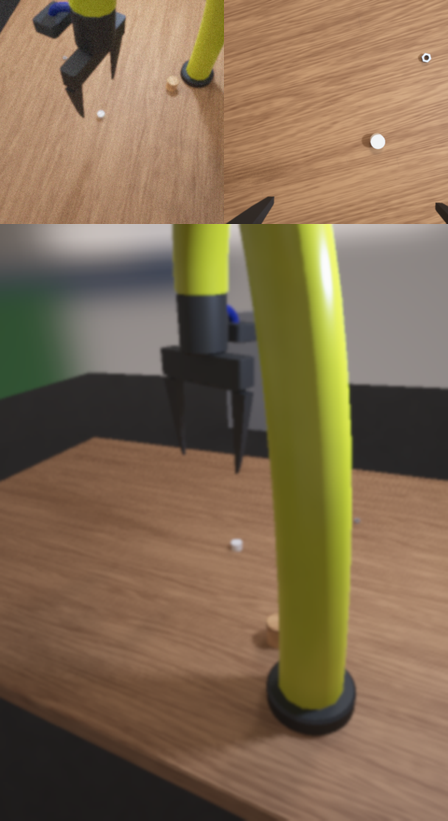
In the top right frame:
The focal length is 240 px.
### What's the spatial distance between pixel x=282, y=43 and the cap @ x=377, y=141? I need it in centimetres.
16.9

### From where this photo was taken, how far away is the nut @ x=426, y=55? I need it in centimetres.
28.9

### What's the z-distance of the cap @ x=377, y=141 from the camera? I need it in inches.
11.4

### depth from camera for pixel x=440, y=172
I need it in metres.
0.299

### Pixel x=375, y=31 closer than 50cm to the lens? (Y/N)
Y

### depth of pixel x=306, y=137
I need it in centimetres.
30.7

